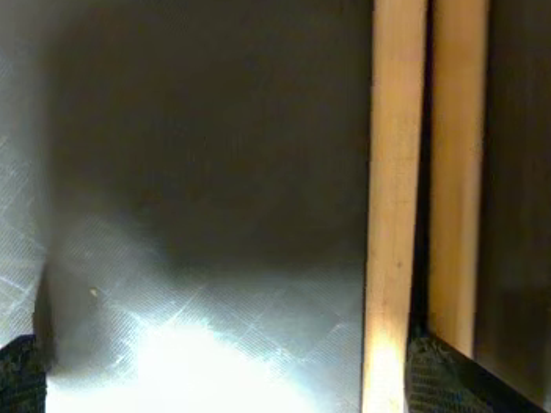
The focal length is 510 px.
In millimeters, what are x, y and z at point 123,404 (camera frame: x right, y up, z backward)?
(-32, -41, -105)

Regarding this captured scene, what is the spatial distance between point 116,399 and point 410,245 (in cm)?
6.7

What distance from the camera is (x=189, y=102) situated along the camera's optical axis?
89mm

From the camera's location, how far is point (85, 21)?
0.083 meters

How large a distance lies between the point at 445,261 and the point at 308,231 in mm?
26

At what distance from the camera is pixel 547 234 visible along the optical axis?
10.4 cm

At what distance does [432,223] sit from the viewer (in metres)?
0.097

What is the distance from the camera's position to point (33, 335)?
9.9 cm

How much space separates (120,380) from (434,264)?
2.63 inches

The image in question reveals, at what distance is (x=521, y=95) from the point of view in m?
0.095

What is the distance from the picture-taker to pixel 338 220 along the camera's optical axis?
0.098 meters

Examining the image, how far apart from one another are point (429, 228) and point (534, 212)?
2.2cm

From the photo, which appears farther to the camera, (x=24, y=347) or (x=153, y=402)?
(x=153, y=402)

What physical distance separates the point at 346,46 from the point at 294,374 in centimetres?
6.5

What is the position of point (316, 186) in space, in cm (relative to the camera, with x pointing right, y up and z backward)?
(0.7, 0.4, -9.5)

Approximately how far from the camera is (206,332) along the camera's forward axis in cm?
10.2

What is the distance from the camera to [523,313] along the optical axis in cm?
10.8

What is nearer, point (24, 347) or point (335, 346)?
point (24, 347)

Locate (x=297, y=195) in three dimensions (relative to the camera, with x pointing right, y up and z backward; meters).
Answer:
(0.004, 0.002, -0.096)
